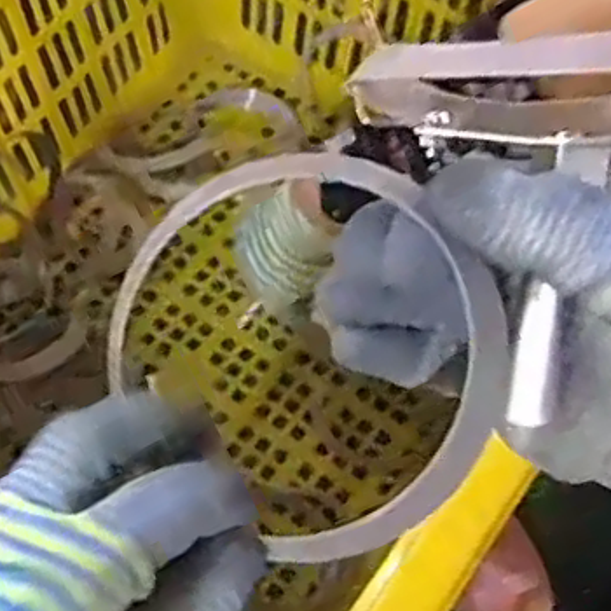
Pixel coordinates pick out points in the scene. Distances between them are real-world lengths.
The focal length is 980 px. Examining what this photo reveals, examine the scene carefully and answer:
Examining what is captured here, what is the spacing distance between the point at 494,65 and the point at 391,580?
0.246 metres

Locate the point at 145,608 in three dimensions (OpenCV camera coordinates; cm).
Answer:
(-4.1, 7.8, 24.3)

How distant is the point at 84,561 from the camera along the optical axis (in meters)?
0.219

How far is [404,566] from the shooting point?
0.411 metres

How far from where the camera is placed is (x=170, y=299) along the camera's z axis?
948mm

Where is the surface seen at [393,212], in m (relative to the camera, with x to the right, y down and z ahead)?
(0.023, -0.024, 0.265)

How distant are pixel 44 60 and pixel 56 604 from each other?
79.3cm

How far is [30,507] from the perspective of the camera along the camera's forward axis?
231 millimetres

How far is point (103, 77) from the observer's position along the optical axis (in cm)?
101.5

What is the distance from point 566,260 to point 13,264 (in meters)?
0.719

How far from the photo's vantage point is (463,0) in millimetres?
924

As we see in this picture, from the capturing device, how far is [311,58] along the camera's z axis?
1.075 m

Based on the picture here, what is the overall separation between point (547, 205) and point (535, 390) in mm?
53

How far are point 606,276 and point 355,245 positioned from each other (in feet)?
0.210

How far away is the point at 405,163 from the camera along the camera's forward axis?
27.9 centimetres

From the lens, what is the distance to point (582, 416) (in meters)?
0.282

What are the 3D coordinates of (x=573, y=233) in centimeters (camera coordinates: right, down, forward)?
(6.6, -1.7, 25.2)

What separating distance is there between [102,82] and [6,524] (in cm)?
84.7
